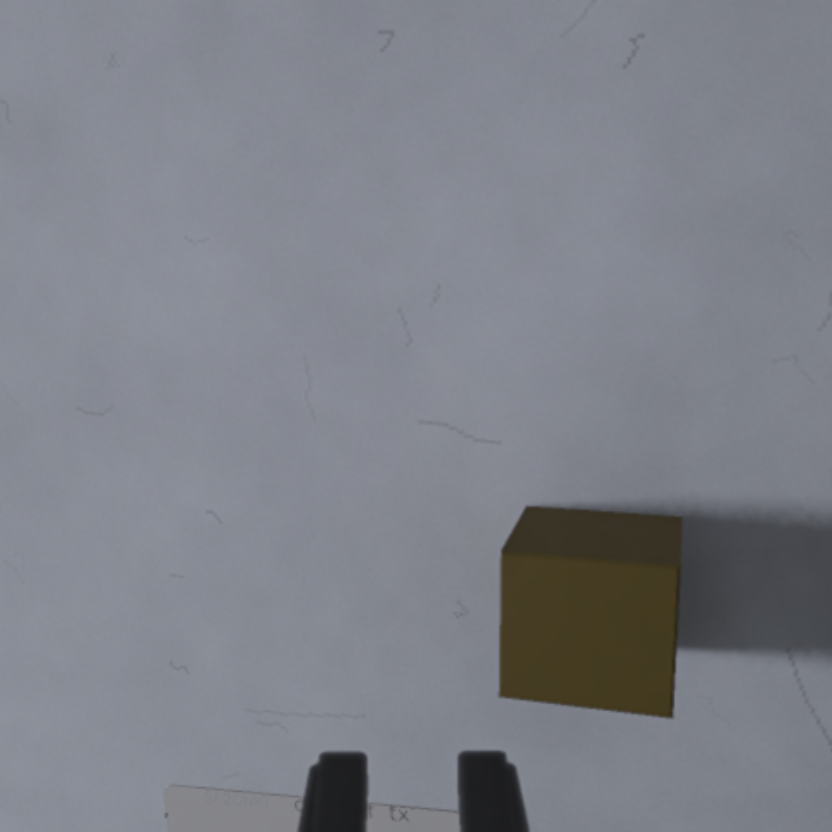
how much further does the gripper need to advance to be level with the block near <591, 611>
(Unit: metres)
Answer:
0.063
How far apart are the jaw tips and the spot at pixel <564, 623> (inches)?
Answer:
3.0
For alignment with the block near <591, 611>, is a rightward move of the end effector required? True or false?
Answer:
True
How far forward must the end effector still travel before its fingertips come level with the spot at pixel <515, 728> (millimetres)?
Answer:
86
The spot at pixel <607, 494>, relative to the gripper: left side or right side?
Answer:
right
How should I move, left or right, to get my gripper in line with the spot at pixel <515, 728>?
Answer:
right
